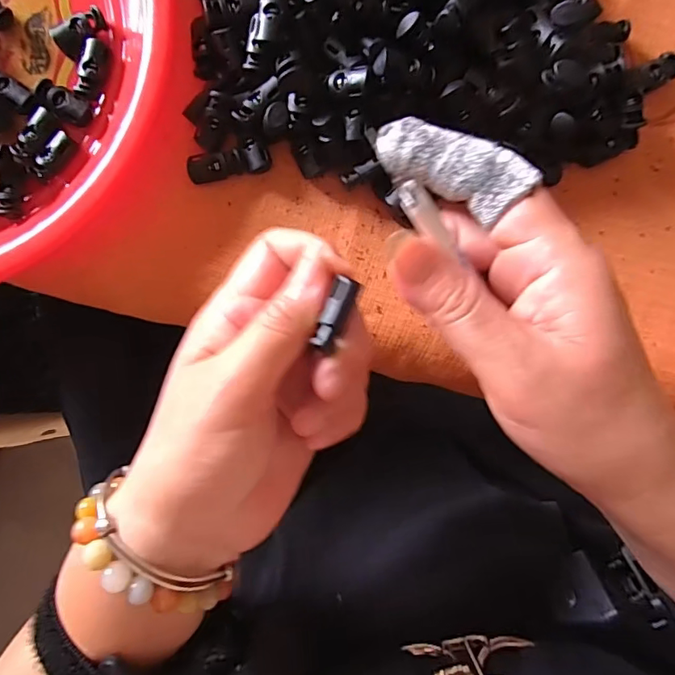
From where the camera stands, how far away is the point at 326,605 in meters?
0.262

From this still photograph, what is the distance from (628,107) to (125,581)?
29.6 centimetres

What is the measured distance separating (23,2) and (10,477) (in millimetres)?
793

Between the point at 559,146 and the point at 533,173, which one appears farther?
the point at 559,146

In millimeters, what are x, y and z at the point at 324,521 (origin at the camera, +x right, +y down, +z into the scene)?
(-11, 106, 293)

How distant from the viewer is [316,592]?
267 mm

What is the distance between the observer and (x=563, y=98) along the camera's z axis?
230 mm

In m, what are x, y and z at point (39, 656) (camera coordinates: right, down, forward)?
(-0.119, 0.126, 0.190)

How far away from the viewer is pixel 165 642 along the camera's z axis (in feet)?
0.663

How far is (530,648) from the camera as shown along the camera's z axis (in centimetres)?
22.9

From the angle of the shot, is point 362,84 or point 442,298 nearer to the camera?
point 442,298

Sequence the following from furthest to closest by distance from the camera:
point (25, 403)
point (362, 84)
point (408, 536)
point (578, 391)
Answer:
1. point (25, 403)
2. point (408, 536)
3. point (362, 84)
4. point (578, 391)

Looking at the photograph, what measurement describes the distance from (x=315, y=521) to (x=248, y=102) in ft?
0.755

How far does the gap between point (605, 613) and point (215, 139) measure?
0.280m

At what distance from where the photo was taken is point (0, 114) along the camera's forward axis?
217 mm

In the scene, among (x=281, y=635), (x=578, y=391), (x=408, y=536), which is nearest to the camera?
(x=578, y=391)

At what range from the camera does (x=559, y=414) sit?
6.15 inches

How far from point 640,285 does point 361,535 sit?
19.8cm

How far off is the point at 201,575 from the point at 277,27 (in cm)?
23.5

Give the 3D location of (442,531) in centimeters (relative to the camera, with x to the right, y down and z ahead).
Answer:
(5.5, 10.6, 28.6)

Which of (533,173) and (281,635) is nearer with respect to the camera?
(533,173)

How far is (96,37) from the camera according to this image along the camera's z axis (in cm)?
22.7

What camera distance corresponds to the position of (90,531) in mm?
174
